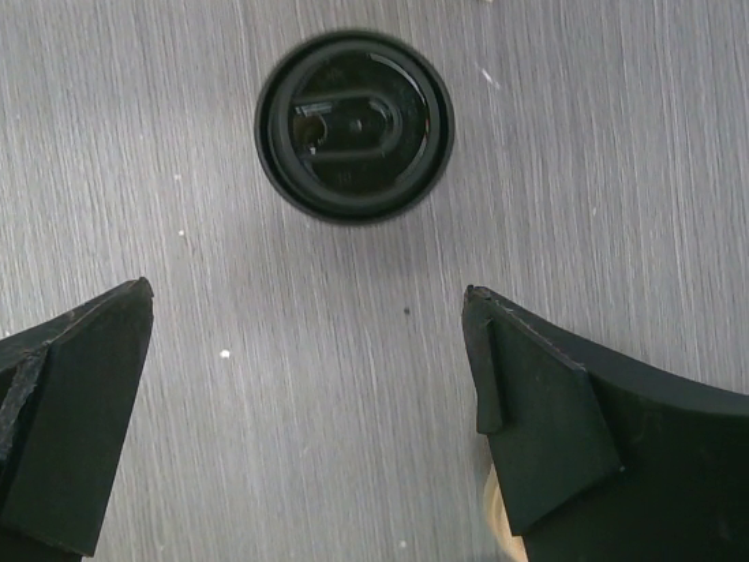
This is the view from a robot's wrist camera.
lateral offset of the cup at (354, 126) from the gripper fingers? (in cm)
1.9 centimetres to the right.
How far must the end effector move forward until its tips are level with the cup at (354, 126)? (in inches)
3.9 inches.
